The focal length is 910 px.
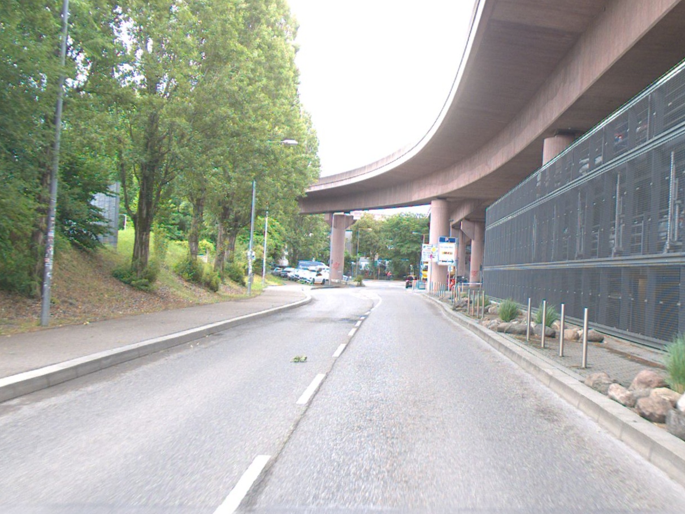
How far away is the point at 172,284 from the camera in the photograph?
40822 mm

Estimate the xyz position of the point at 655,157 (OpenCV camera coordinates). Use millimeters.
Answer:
(7237, -2201, 20644)

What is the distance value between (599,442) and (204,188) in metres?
30.5

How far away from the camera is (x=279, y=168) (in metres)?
45.9

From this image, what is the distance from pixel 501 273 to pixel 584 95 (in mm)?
18817

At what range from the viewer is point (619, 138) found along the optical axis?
2440 cm

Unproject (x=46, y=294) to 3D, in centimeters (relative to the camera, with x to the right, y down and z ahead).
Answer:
(-800, 99, 2562)

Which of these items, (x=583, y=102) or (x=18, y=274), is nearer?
(x=18, y=274)

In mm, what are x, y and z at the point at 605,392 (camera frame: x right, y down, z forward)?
(3109, 1532, 10583)

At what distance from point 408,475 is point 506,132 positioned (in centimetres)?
5318

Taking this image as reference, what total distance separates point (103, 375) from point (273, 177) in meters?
33.2

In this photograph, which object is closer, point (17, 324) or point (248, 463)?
point (248, 463)

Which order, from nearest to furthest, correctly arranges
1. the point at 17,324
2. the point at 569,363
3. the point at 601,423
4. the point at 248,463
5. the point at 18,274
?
the point at 248,463
the point at 601,423
the point at 569,363
the point at 17,324
the point at 18,274

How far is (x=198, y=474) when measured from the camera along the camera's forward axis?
22.7ft

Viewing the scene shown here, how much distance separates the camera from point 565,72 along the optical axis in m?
38.7

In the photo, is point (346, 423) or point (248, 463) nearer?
point (248, 463)

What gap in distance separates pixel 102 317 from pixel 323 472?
18951 millimetres

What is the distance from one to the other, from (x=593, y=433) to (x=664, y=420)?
0.83m

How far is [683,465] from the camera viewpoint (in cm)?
695

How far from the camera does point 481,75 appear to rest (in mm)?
44612

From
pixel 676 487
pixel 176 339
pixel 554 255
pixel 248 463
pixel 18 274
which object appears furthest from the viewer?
pixel 554 255

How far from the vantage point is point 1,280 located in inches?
965

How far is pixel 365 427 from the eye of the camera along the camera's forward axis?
8.97 m
